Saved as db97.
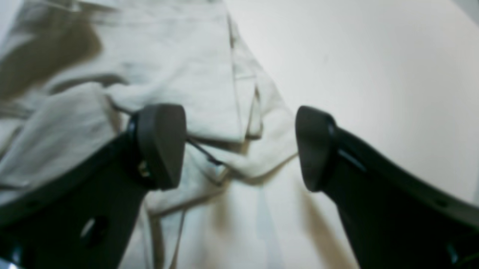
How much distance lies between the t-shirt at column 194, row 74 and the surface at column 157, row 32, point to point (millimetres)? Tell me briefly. approx 54 mm
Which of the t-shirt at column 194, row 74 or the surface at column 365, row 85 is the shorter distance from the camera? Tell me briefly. The t-shirt at column 194, row 74 is closer.
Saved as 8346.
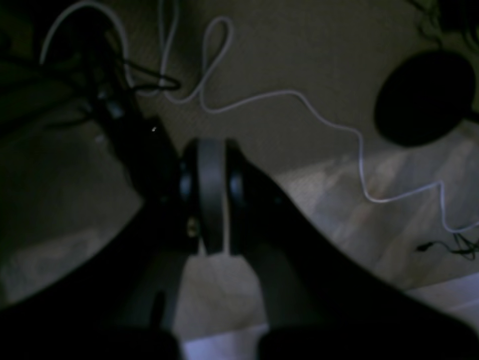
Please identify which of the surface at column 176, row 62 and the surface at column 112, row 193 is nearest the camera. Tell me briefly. The nearer one is the surface at column 176, row 62.
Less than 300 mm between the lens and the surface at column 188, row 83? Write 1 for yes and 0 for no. 0
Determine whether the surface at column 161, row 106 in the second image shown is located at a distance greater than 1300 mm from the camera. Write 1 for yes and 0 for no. 0
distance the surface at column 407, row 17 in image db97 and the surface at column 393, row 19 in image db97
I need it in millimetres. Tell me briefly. 18 mm
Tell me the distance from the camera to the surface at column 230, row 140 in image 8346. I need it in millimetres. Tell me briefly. Close to 632 mm.
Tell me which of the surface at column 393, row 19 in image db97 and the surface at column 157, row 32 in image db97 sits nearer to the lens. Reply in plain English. The surface at column 157, row 32 in image db97, by the look of it.
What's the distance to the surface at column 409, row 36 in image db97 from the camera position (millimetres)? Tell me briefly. Depth: 229 mm.
